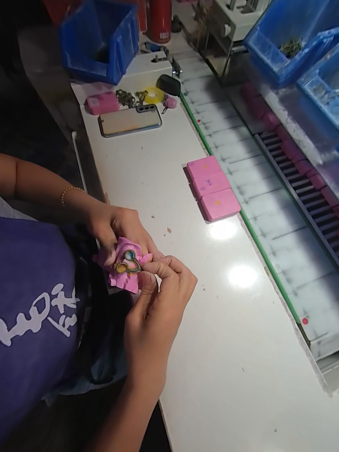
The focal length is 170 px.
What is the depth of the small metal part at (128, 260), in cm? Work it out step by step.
Opposite edges: (114, 267), (141, 267)
Actual span parallel to the image plane ≈ 3.3 cm
Span in pixels = 141 - 114 = 27 px
Depth = focal length × actual span / span in pixels = 170 × 3.3 / 27 = 20.8 cm
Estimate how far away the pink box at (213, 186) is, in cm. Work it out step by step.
Opposite edges: (194, 190), (227, 178)
Actual span parallel to the image plane ≈ 7.5 cm
Span in pixels = √((227 - 194)² + (190 - 178)²) = 35 px
Depth = focal length × actual span / span in pixels = 170 × 7.5 / 35 = 36.4 cm
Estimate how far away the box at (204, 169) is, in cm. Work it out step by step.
Opposite edges: (187, 173), (218, 163)
Actual span parallel to the image plane ≈ 7.3 cm
Span in pixels = √((218 - 187)² + (173 - 163)²) = 33 px
Depth = focal length × actual span / span in pixels = 170 × 7.3 / 33 = 37.6 cm
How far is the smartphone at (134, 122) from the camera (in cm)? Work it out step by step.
Opposite edges: (99, 126), (160, 114)
Actual span parallel to the image plane ≈ 15.5 cm
Span in pixels = √((160 - 99)² + (126 - 114)²) = 62 px
Depth = focal length × actual span / span in pixels = 170 × 15.5 / 62 = 42.5 cm
